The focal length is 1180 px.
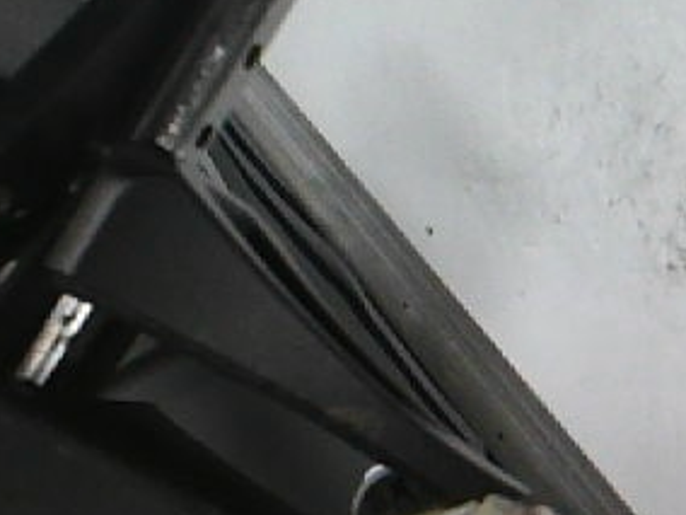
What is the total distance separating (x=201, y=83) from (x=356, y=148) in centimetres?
17.4

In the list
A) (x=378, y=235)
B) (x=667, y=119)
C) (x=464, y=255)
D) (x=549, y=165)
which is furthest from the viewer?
(x=378, y=235)

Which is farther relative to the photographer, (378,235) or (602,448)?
(378,235)

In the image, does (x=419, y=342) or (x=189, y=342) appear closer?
(x=189, y=342)

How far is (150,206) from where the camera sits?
6.47 inches

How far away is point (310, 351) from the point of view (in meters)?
0.16

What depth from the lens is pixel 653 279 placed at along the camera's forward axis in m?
0.26

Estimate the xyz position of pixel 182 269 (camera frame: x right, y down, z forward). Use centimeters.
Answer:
(-2.1, 0.2, 16.3)

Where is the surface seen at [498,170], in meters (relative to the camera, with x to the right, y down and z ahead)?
(0.040, -0.022, 0.302)

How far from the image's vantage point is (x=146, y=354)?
0.617 feet

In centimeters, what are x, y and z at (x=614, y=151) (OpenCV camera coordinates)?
(6.3, -2.5, 27.1)

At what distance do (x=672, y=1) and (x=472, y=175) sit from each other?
0.07 m

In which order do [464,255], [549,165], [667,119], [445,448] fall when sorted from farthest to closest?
[464,255] > [549,165] > [667,119] > [445,448]

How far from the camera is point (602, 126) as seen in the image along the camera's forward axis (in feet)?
0.90

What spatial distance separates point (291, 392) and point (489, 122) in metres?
0.16

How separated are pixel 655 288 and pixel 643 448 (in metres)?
0.04

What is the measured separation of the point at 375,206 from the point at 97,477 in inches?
7.45

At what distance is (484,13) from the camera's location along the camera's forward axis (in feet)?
1.00

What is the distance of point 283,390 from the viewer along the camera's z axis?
0.525 feet

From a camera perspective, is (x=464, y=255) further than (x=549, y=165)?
Yes

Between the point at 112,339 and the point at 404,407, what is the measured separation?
0.149ft

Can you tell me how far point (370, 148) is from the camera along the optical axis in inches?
13.55

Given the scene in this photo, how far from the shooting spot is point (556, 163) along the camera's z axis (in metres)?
0.29
